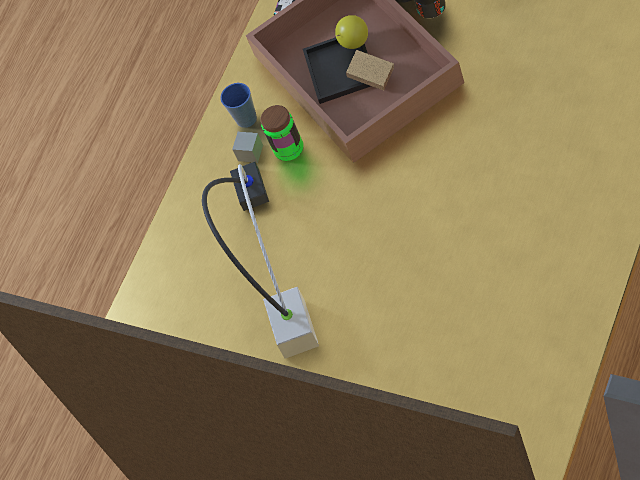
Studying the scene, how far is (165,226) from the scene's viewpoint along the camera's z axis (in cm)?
347.0

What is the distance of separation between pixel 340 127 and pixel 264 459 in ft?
2.54

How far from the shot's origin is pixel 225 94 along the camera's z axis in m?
3.52

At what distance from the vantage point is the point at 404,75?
3.52 m

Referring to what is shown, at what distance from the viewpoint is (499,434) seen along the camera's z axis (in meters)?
2.54

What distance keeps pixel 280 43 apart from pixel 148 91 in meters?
0.92

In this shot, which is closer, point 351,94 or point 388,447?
point 388,447

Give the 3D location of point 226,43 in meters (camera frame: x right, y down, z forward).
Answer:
(-0.261, -0.549, 4.508)

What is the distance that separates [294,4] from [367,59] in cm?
23.4

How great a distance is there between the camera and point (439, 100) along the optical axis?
346.7 cm

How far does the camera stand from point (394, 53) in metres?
3.56

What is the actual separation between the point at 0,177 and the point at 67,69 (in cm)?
38.2

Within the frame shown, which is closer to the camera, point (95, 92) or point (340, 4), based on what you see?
point (340, 4)

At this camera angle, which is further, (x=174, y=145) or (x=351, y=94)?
(x=174, y=145)

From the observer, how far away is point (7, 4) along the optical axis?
4788mm

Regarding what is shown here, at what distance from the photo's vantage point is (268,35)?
361.8 cm

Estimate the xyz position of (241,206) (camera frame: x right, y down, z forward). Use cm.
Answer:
(-16.7, -7.1, 342.4)
